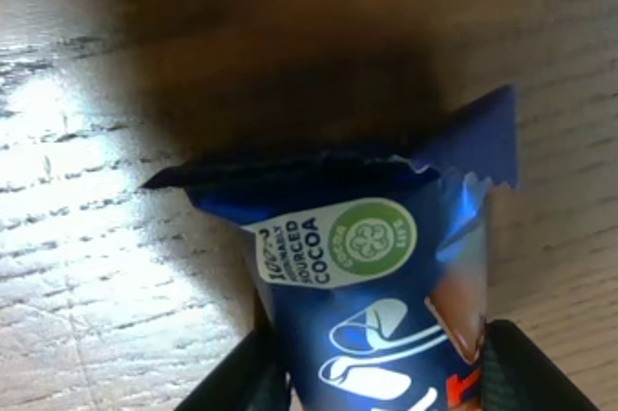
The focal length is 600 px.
<question>What's the fingertip-to-target distance if the target is the chocolate bar seen at (340, 236)?</question>
<answer>3.6 cm.</answer>
